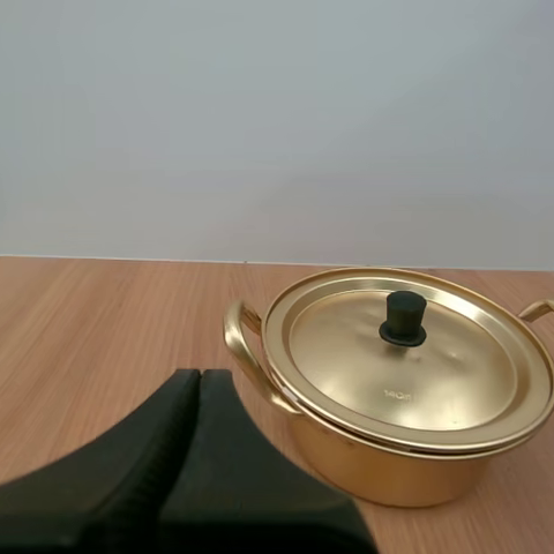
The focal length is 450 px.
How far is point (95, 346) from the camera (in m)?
0.38
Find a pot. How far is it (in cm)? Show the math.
Position in the image: (403, 377)
Edges: (233, 354), (547, 418)
Size in the image = √((547 − 233)² + (418 − 354)²) = 320 px
Actual size ≈ 16.2 cm
Depth = focal length × actual size / size in the image = 450 × 16.2 / 320 = 22.8 cm
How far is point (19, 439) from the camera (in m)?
0.29
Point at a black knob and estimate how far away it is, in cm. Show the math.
Position in the image: (401, 329)
Edges: (402, 345), (404, 291)
Size in the image = √((404 − 402)² + (345 − 291)²) = 54 px
Actual size ≈ 3.2 cm
Depth = focal length × actual size / size in the image = 450 × 3.2 / 54 = 26.7 cm
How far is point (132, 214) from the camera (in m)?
0.49
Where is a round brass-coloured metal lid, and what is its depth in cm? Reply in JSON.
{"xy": [476, 387], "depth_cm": 24.3}
